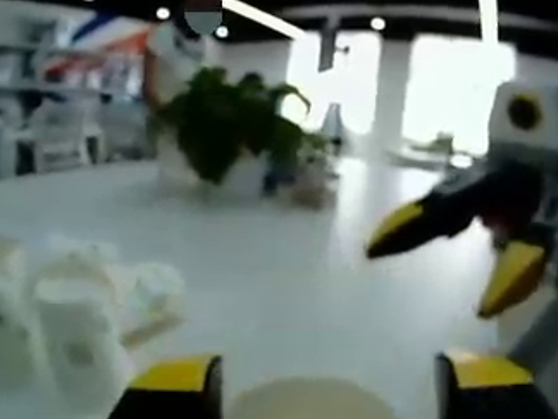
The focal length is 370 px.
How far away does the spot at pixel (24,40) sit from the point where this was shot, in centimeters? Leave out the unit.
365.0

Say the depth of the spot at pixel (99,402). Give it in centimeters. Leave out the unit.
21.5

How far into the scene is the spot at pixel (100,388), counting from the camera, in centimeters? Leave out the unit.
21.4

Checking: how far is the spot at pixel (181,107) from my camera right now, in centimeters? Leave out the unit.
77.1

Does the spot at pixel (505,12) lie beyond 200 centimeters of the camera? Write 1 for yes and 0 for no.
1

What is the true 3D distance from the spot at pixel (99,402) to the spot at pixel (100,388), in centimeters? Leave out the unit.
1.4

